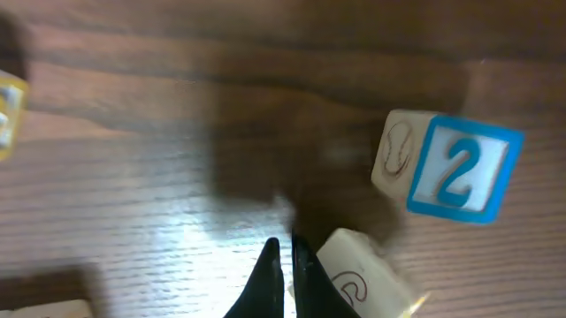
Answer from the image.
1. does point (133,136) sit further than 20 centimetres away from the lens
no
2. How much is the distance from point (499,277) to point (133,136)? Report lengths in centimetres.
~16.4 centimetres
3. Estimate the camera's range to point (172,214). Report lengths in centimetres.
~11.3 centimetres
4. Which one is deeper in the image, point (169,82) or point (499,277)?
point (499,277)
